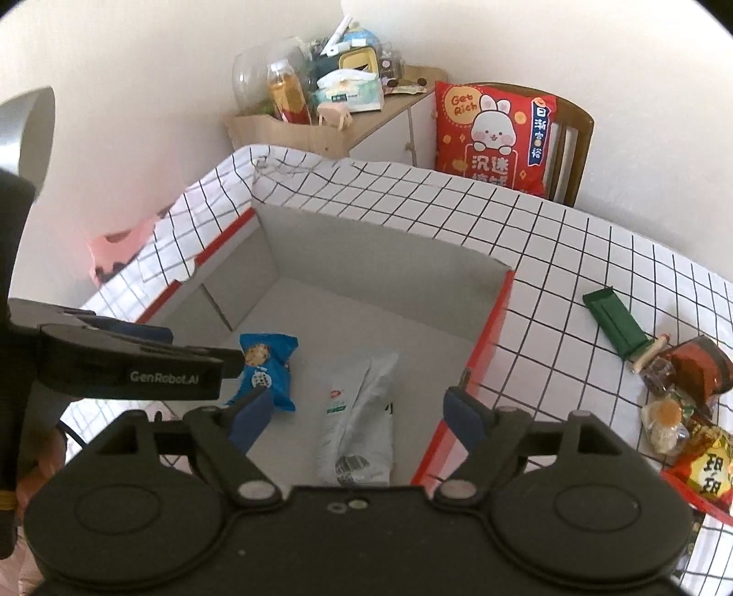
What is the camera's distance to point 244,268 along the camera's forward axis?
364 mm

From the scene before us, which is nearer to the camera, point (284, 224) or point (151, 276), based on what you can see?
point (284, 224)

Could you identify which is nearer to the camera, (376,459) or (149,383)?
(149,383)

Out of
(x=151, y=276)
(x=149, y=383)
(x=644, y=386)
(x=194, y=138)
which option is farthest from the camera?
(x=194, y=138)

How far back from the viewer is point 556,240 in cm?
38.9

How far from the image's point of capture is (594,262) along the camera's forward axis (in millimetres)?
354

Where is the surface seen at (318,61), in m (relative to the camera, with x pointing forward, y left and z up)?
(0.709, 0.110, 0.657)

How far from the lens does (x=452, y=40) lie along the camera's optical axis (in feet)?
2.497

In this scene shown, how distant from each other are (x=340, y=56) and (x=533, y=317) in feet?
2.648

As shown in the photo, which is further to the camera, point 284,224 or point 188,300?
point 284,224

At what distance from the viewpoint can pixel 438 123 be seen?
2.846ft

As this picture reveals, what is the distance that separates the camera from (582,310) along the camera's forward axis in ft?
1.042

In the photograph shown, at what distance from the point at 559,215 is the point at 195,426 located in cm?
50.3

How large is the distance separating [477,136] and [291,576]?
3.302ft

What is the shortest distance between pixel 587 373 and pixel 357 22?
1198mm

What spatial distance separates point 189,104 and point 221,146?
145 mm

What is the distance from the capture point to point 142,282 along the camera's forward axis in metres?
0.453

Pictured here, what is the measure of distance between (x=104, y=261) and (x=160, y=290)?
0.193 m

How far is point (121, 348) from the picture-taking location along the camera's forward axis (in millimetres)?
106

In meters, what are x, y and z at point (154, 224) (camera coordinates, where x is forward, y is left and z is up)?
(0.593, 0.423, 0.181)

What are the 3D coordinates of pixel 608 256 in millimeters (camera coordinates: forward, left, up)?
(356, -323, 73)

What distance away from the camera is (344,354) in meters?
0.335

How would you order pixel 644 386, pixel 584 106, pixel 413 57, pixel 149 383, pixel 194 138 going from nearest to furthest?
pixel 149 383 → pixel 644 386 → pixel 194 138 → pixel 584 106 → pixel 413 57
